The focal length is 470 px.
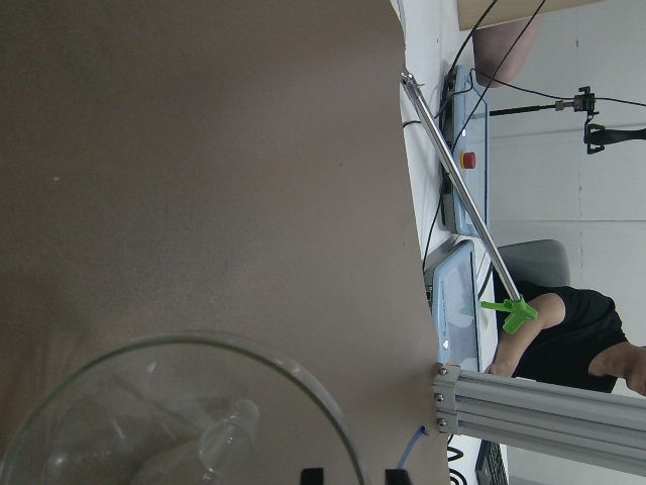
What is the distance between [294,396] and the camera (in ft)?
0.89

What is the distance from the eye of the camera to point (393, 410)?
1.315 ft

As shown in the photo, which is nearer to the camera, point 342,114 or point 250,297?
point 250,297

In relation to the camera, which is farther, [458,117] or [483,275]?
[483,275]

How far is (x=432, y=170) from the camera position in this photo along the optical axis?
80.6 centimetres

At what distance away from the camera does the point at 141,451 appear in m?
0.18

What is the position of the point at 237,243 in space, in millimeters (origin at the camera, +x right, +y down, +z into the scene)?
(-43, -1, 234)

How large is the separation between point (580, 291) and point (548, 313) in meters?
0.25

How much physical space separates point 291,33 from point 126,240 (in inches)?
6.30

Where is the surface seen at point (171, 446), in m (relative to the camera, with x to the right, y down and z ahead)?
(-0.063, 0.084, 0.195)

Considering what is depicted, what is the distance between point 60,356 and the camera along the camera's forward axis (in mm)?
160

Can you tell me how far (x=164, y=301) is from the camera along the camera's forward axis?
0.20 metres

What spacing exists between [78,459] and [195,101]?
15.0 cm

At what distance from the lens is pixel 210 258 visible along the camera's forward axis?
21.9cm

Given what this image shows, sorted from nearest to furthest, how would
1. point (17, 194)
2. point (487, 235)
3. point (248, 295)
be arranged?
point (17, 194) → point (248, 295) → point (487, 235)

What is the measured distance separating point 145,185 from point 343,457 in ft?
0.75

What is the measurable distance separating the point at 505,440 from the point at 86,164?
0.44 meters

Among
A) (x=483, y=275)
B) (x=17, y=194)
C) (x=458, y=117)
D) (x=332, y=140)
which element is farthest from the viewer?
(x=483, y=275)

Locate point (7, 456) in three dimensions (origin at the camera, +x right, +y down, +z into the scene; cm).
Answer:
(-9.9, 6.6, 14.6)

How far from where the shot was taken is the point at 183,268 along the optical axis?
0.20 metres

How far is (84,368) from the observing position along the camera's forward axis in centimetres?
16.8

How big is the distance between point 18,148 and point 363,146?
240 millimetres

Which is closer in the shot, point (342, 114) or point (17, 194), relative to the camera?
point (17, 194)
